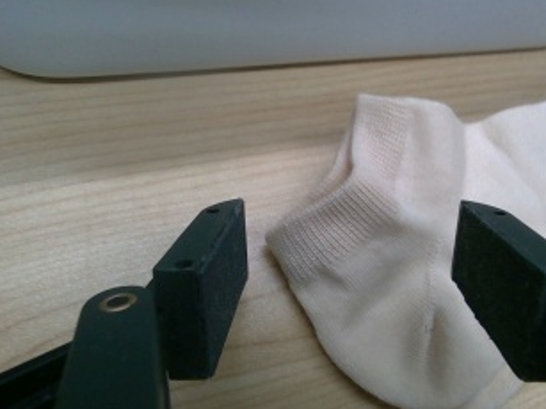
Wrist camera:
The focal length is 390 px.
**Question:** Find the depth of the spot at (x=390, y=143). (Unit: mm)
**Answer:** 126

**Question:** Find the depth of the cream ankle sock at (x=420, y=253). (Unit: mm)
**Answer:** 117

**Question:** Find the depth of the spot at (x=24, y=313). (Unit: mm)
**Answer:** 108

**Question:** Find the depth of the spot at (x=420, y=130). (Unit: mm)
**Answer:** 127

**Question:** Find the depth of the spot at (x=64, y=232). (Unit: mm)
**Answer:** 122

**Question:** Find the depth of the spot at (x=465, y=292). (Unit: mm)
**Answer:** 87

